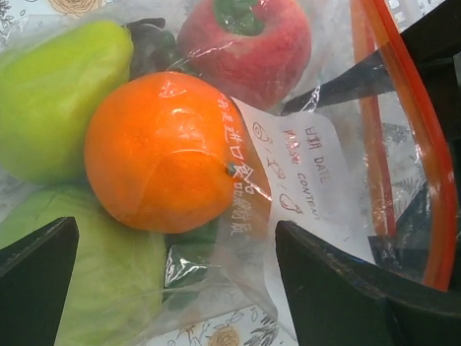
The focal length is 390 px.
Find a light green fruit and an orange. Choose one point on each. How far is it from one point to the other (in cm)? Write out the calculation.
Light green fruit: pixel (43, 101), depth ≈ 17.2 cm
Orange: pixel (162, 149), depth ≈ 14.9 cm
Gap in the image plane ≈ 5.9 cm
Depth gap = 17.2 - 14.9 = 2.3 cm
Distance = sqrt(gap in the image plane^2 + depth gap^2) = sqrt(5.9^2 + 2.3^2) = 6.3 cm
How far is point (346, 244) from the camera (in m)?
0.163
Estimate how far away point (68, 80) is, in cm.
17.5
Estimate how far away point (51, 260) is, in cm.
12.3
